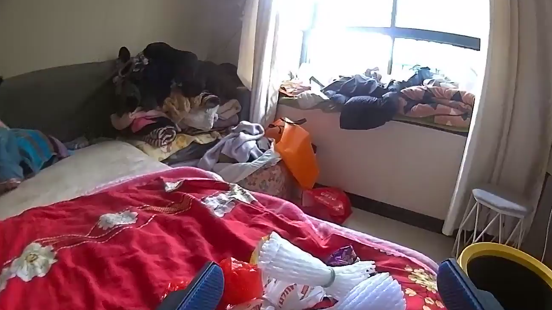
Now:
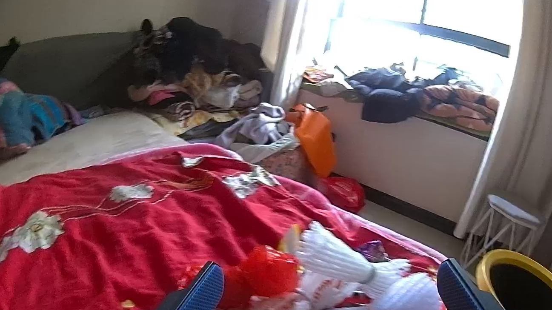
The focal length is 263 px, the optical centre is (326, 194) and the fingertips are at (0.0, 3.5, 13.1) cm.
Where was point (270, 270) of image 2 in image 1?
[235, 280]
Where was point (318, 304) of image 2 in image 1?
[284, 309]
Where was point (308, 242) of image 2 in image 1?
[266, 251]
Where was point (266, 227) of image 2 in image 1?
[241, 241]
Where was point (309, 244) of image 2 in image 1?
[267, 253]
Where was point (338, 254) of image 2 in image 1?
[294, 261]
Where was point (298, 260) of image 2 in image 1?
[260, 269]
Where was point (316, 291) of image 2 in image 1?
[280, 296]
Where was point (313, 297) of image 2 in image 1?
[277, 303]
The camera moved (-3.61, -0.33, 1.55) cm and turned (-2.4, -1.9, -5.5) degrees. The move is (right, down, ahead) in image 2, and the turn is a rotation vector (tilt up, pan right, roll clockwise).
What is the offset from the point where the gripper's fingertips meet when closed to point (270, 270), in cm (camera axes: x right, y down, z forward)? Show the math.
Same point in image 1: (235, 280)
Lens distortion: too large to triangulate
Estimated depth ≈ 21.1 cm
Right of the camera ≈ -4.8 cm
Down from the camera ≈ 6.4 cm
Offset = (right, down, depth) - fingertips = (-4.8, 6.4, 21.1) - (0.0, 3.5, 13.1) = (-4.8, 2.9, 8.0) cm
Between the fingers? no
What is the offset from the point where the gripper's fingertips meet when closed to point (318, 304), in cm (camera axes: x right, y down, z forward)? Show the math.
Same point in image 1: (284, 309)
Lens distortion: too large to triangulate
Estimated depth ≈ 22.6 cm
Right of the camera ≈ -0.7 cm
Down from the camera ≈ 10.1 cm
Offset = (right, down, depth) - fingertips = (-0.7, 10.1, 22.6) - (0.0, 3.5, 13.1) = (-0.7, 6.6, 9.5) cm
Between the fingers? no
